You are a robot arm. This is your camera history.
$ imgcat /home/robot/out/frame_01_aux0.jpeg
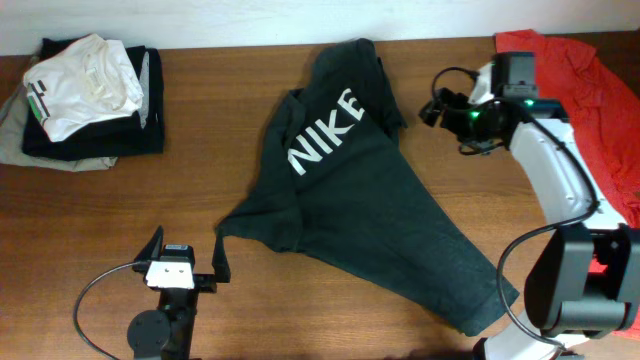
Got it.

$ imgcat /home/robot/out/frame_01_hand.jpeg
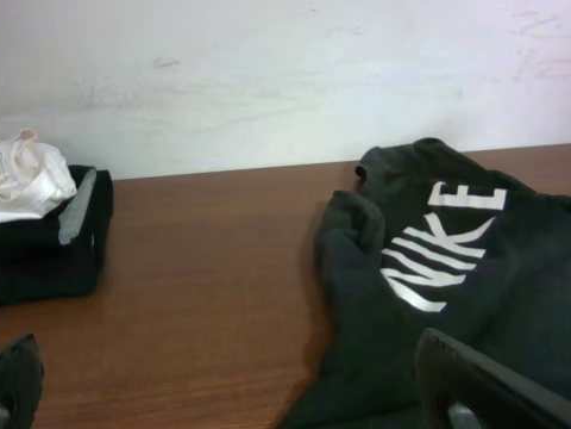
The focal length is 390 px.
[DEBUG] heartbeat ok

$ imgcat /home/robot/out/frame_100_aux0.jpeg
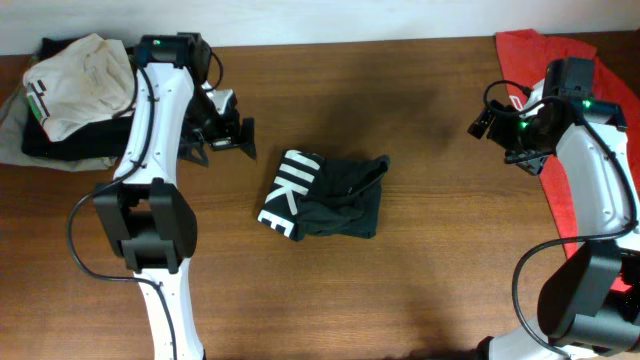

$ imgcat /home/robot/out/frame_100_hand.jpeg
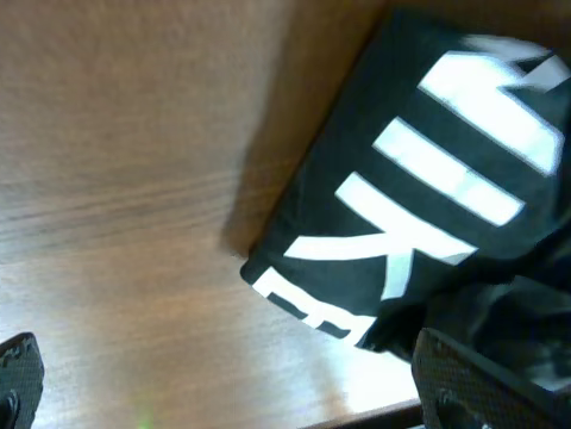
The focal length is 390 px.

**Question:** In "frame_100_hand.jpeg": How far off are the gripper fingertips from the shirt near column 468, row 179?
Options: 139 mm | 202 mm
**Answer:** 139 mm

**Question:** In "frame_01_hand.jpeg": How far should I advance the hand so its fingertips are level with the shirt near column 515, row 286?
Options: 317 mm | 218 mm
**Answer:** 218 mm

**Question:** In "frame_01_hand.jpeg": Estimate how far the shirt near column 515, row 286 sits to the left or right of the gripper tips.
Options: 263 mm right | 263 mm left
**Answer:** 263 mm right

